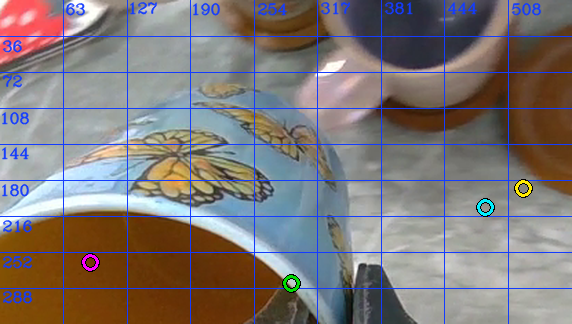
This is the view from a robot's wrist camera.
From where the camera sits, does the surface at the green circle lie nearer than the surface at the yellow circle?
Yes
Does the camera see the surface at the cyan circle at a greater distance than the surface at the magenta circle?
Yes
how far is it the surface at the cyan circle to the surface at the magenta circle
273 mm
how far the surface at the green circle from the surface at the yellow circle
300 mm
